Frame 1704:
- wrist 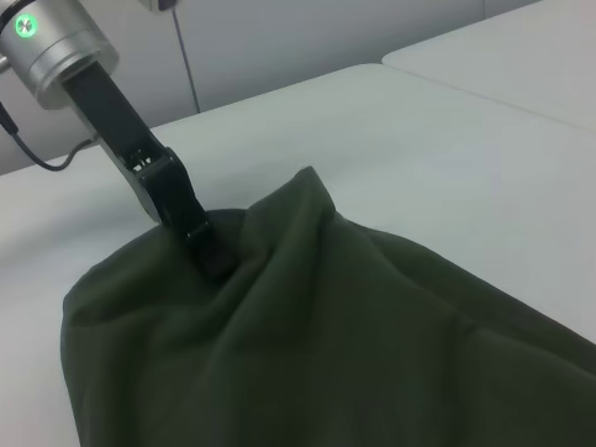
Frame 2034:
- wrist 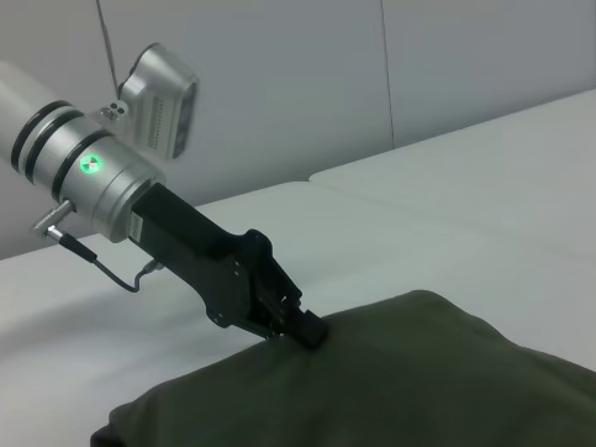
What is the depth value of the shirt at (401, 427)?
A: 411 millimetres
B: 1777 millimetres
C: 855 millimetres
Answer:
A: 411 millimetres
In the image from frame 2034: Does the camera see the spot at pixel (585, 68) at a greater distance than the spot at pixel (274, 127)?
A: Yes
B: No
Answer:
A: Yes
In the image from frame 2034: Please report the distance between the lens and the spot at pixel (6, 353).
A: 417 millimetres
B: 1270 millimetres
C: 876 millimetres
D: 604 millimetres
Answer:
D: 604 millimetres
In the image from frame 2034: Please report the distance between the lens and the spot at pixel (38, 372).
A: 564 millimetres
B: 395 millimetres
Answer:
A: 564 millimetres
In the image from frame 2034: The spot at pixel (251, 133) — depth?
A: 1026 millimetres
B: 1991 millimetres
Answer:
A: 1026 millimetres
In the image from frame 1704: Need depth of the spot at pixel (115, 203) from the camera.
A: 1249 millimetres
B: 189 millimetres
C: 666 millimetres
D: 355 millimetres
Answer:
C: 666 millimetres
